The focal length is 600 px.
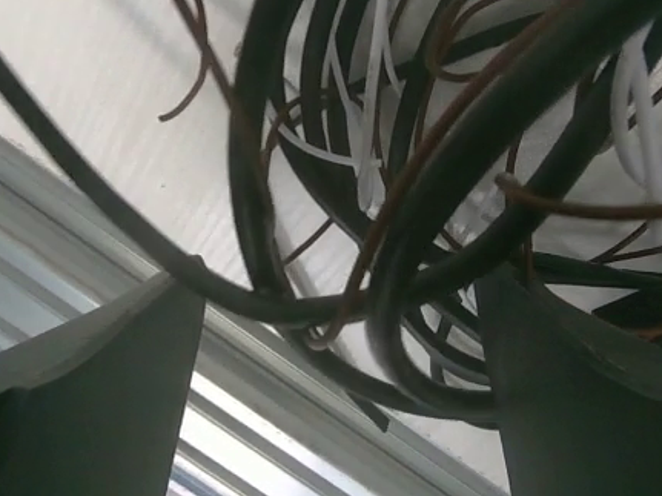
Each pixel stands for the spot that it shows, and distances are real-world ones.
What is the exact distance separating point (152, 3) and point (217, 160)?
0.050 metres

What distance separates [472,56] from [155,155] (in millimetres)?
105

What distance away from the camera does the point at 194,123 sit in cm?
18.6

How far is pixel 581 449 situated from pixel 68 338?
3.18 inches

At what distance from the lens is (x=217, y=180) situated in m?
0.194

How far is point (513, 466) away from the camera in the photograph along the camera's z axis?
12.4cm

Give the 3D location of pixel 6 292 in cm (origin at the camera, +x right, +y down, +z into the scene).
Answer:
(-13.0, 1.8, 24.2)

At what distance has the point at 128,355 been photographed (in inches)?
4.07

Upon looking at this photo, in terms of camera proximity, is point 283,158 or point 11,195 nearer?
point 283,158

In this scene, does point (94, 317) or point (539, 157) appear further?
point (539, 157)

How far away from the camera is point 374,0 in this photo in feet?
0.506

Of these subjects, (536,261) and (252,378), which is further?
(252,378)

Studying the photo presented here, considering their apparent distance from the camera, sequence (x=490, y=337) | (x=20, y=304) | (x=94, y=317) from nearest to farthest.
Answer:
1. (x=94, y=317)
2. (x=490, y=337)
3. (x=20, y=304)

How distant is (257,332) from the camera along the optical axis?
22.3 centimetres

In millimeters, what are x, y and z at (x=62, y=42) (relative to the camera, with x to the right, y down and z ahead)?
(-84, -64, 183)

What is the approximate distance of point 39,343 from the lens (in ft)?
0.319

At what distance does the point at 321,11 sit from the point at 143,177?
87mm

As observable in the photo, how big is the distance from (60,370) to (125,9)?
0.416 feet

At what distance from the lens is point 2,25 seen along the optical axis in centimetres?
18.5

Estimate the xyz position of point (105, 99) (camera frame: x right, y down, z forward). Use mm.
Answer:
(-72, -48, 189)

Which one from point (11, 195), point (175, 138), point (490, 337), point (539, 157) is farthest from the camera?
point (11, 195)

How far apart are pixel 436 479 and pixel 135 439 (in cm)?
16.0

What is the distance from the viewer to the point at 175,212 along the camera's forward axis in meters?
0.204
